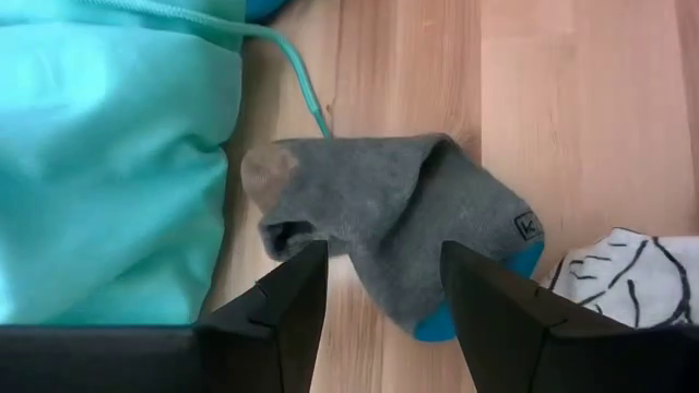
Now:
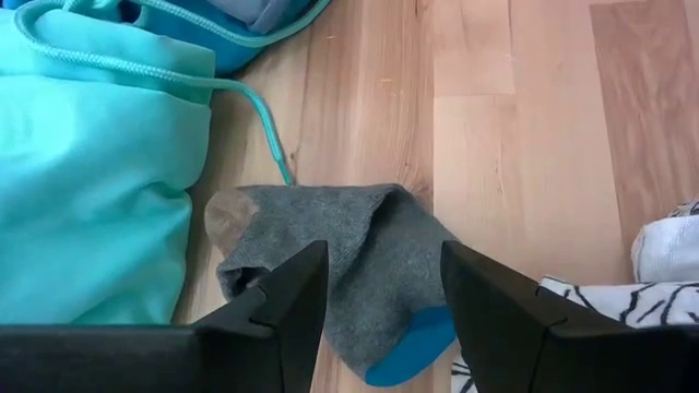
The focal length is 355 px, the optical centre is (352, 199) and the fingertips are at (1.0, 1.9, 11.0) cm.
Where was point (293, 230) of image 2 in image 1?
[335, 183]
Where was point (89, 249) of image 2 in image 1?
[130, 203]
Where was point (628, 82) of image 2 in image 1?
out of view
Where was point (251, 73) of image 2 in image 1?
[282, 19]
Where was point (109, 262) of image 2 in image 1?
[150, 217]
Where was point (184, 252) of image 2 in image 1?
[221, 208]
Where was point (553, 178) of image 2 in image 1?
[616, 124]
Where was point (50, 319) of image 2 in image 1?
[97, 273]
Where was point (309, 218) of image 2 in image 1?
[352, 171]
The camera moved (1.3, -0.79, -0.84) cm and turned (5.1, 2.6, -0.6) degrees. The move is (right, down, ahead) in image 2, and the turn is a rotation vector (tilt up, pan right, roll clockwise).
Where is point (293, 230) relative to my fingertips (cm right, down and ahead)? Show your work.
Same point in image 1: (335, 183)
Lens distortion: small
Corrected for the turn = (335, 183) rotated by (-5.1, -2.6, 0.6) degrees = (319, 214)
Parallax in x = 319 - 293 = 26 px
Pixels from centre = 319 - 352 = -33 px
Depth = (focal length × move right - pixels from centre × move ahead) / parallax = (355 × 1.3 - (-33) × (-0.84)) / 26 = (461.5 - 27.72) / 26 = 433.78 / 26 = 16.7 cm
Right of the camera = (x - centre x) × depth / focal length = (293 - 352) × 16.7 / 355 = -2.8 cm
Down from the camera = (y - centre y) × depth / focal length = (230 - 199) × 16.7 / 355 = 1.5 cm
From the fingertips = (right, down, depth) - fingertips = (-2.8, 1.5, 16.7) - (1.0, 1.9, 11.0) = (-3.8, -0.4, 5.7) cm
Between the fingers? no
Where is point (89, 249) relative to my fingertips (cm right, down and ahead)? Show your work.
Same point in image 1: (130, 203)
Lens distortion: small, but the parallax is too slight for a reliable depth
Estimated depth ≈ 14.6 cm
Right of the camera ≈ -11.0 cm
Down from the camera ≈ 2.1 cm
From the fingertips = (right, down, depth) - fingertips = (-11.0, 2.1, 14.6) - (1.0, 1.9, 11.0) = (-12.0, 0.2, 3.6) cm
Between the fingers? no
